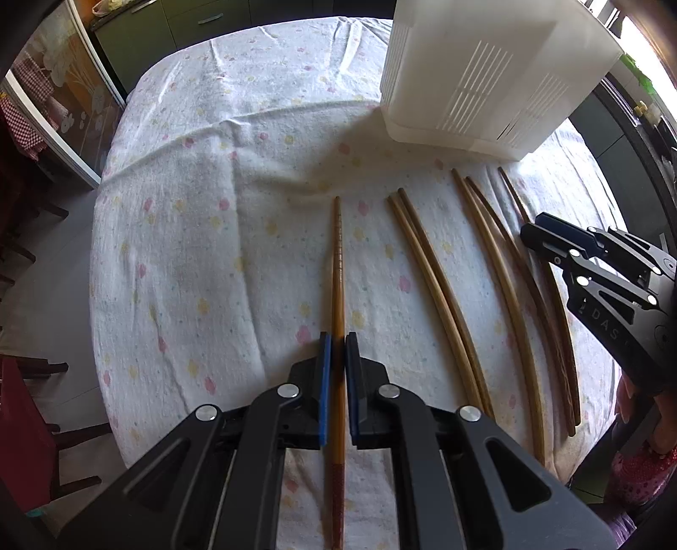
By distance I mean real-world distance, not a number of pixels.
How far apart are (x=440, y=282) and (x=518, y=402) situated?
3.93 inches

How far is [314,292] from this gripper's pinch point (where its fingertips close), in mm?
30

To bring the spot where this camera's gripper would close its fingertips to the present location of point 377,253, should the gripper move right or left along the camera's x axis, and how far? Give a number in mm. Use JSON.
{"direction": "right", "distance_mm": 23}

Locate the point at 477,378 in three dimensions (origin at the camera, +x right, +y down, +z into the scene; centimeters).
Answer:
(8.2, 5.9, 12.7)

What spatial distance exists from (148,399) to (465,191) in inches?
9.51

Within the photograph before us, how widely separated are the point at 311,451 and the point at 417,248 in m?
0.125

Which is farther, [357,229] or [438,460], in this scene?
[357,229]

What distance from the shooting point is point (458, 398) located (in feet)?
0.408

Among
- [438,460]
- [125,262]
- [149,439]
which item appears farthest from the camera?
[125,262]

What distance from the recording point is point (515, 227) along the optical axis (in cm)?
15.4

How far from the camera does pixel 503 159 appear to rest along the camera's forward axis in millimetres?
168

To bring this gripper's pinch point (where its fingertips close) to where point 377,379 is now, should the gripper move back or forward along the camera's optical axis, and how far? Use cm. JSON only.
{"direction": "back", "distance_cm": 4.4}

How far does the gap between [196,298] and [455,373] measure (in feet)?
0.492

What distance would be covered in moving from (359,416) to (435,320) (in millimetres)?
82

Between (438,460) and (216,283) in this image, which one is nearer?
(438,460)

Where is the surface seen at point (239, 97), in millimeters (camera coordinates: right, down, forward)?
(-81, -150, 169)

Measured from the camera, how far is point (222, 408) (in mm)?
116

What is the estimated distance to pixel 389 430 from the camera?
0.216ft

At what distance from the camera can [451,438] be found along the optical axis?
0.061 m

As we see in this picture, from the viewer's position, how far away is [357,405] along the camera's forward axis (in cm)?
7.4

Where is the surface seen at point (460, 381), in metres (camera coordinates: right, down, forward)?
(0.070, 0.059, 0.127)

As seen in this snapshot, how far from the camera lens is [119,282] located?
127 mm

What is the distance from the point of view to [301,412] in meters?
0.073

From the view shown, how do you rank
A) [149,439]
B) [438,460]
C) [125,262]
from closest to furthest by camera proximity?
1. [438,460]
2. [149,439]
3. [125,262]

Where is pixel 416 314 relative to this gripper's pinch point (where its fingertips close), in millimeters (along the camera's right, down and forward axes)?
(44, -14, 4)

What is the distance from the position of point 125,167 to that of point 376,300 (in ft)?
0.728
